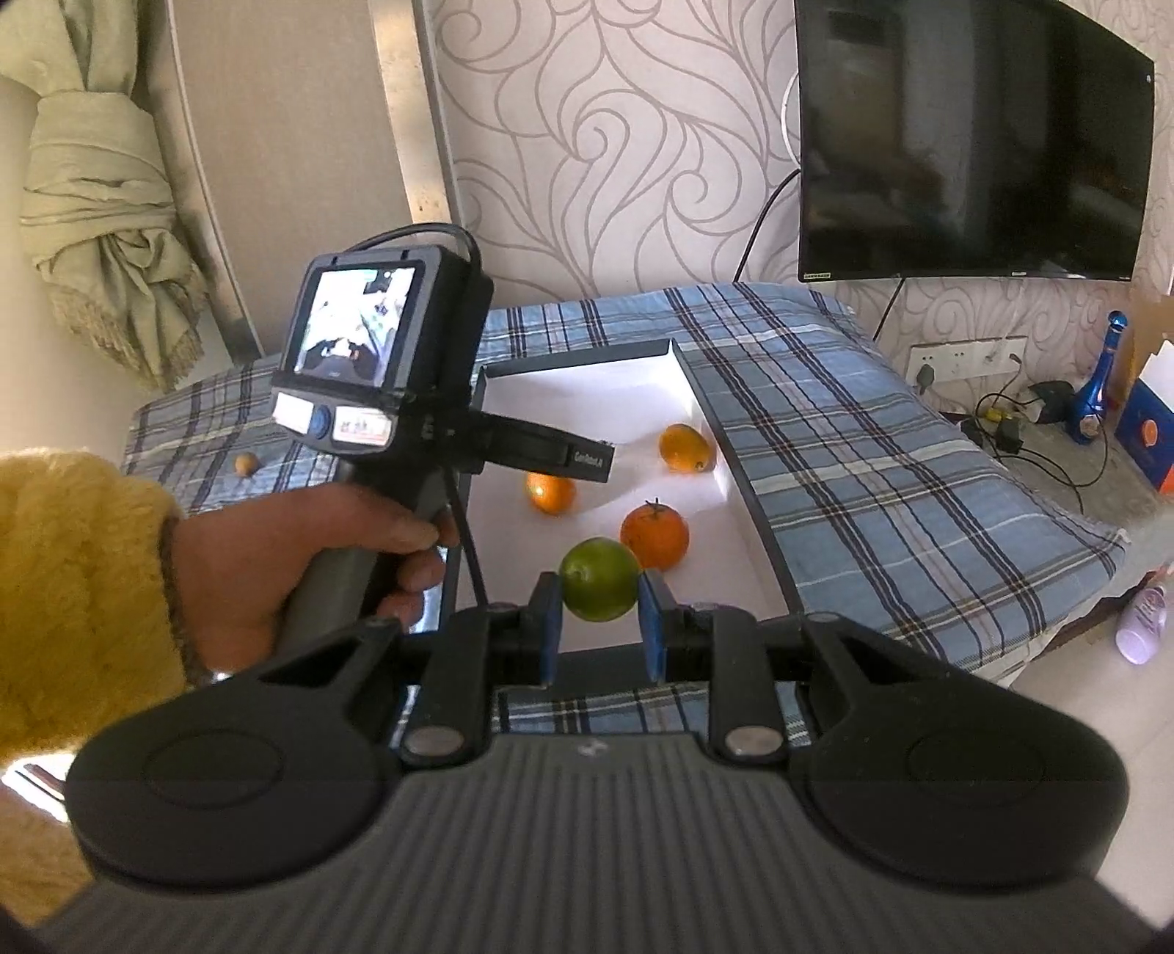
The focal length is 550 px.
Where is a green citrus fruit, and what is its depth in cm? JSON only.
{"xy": [601, 571], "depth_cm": 13.5}
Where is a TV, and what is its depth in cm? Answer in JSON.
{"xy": [976, 137], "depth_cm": 56.2}
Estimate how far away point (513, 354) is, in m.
0.565
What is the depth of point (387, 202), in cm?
60.2
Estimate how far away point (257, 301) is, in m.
0.646
